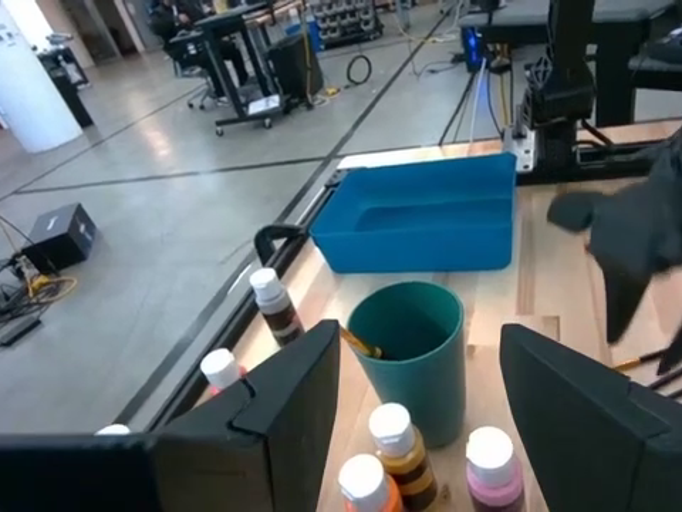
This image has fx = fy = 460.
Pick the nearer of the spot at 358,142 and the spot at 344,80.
the spot at 358,142

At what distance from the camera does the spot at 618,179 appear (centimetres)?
60 cm

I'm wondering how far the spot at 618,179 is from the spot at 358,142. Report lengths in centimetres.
292 cm

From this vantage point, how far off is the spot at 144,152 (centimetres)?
463 cm

